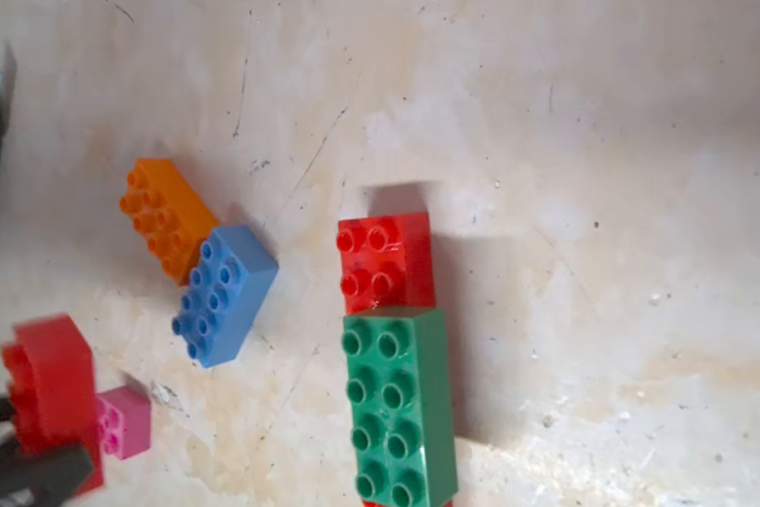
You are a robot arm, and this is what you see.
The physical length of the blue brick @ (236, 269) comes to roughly 0.070 meters.
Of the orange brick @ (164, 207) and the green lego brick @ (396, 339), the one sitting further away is the orange brick.
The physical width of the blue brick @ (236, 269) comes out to 0.038 meters.
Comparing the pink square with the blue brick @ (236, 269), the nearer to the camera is the blue brick.
